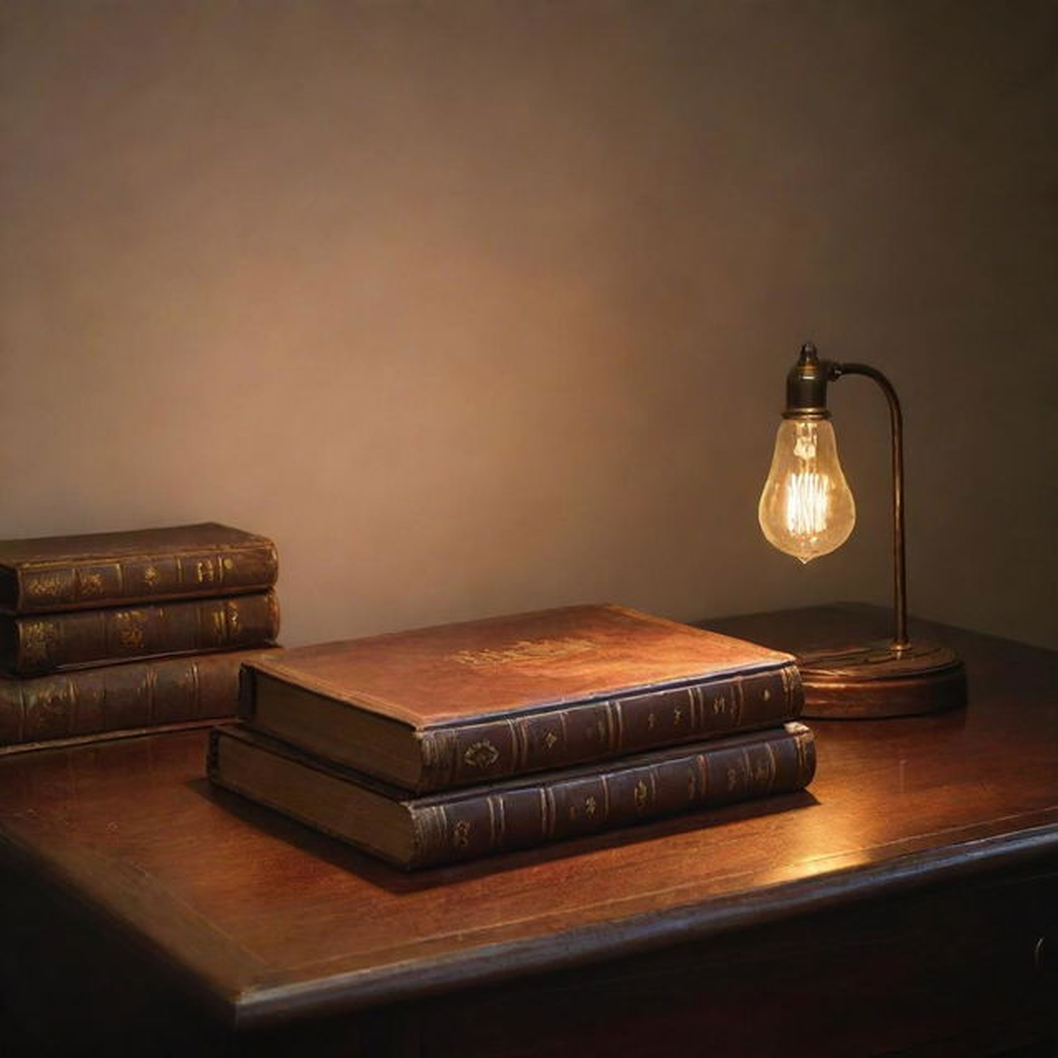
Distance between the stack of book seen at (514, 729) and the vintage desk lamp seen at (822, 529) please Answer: roughly 1.3 feet
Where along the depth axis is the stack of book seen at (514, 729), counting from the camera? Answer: roughly 4.8 feet
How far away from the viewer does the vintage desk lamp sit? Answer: roughly 5.9 feet
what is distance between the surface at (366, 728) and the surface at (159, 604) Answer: roughly 0.8 feet
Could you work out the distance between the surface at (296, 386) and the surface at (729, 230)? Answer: roughly 1.3 feet
